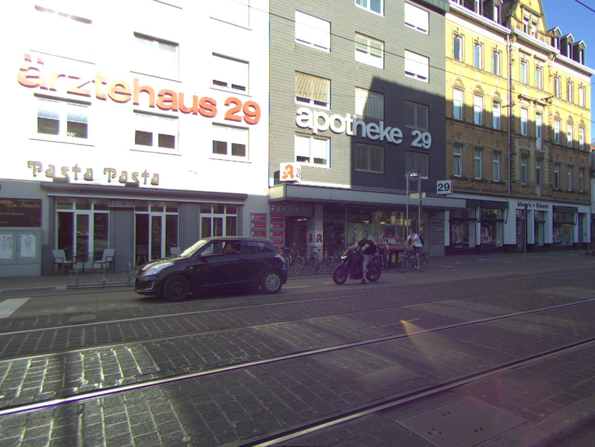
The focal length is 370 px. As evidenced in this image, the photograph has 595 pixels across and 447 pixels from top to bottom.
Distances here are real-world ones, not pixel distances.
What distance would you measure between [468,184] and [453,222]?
288 centimetres

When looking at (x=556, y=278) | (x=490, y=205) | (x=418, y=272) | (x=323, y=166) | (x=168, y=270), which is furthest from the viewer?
(x=490, y=205)

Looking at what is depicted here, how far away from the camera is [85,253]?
14285mm

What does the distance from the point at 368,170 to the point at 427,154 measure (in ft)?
17.5

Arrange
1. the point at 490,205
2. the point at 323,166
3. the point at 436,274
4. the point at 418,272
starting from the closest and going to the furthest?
the point at 436,274
the point at 418,272
the point at 323,166
the point at 490,205

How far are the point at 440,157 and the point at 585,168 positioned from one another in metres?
21.4

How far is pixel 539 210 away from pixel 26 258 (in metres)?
35.8

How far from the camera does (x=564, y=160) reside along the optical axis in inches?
1313

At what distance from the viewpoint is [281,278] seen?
384 inches

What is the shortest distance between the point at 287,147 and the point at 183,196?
18.8ft

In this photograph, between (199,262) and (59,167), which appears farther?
(59,167)

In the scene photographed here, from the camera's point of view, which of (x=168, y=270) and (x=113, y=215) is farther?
(x=113, y=215)

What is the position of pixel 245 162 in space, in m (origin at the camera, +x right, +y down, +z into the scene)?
(-2.50, -2.78, 17.47)

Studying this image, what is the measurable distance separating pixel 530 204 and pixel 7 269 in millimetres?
33908

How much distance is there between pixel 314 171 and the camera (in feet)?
63.3

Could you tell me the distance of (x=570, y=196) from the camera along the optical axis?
33855 millimetres

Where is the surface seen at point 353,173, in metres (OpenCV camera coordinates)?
(3.17, -2.71, 20.68)

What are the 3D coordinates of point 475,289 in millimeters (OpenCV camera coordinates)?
(4406, 1565, 9055)

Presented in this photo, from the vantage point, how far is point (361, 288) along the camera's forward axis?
9273 mm

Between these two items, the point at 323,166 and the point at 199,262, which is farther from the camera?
the point at 323,166

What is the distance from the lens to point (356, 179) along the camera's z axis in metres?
20.8

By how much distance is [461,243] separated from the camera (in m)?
30.0

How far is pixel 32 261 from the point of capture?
41.9 ft
